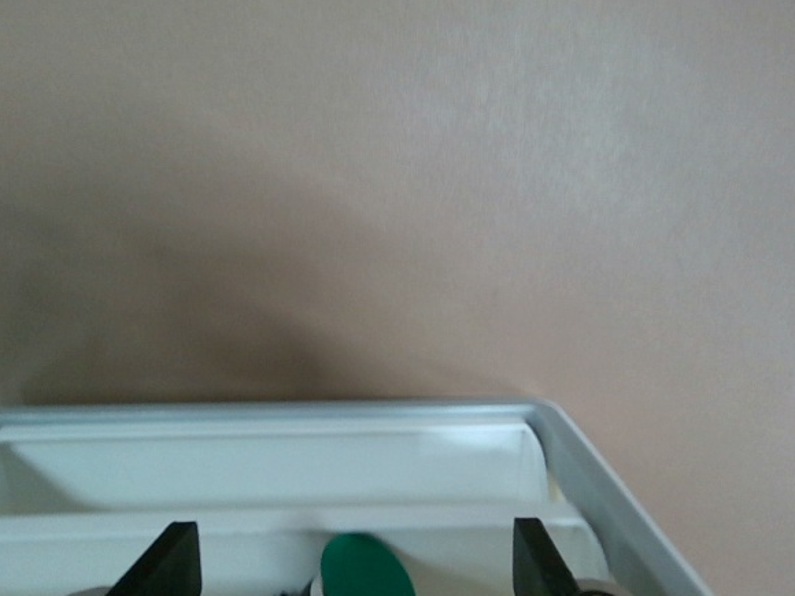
Operator: How far is the fingertip position from the green-capped button seen at 369,587? Report lengths in cm.
Robot: 2.3 centimetres.
Operator: Camera view: the white drawer tray seen at 224,544 left or right of the gripper?
Robot: Left.
Operator: Teleop question: on the wrist feed, do I drive up or down to aim at the white drawer tray seen at 224,544?
Robot: Down.
Operator: Robot self-check: advance 3.5 centimetres in gripper direction; still short of the white drawer tray seen at 224,544? (yes/no)
Robot: No.
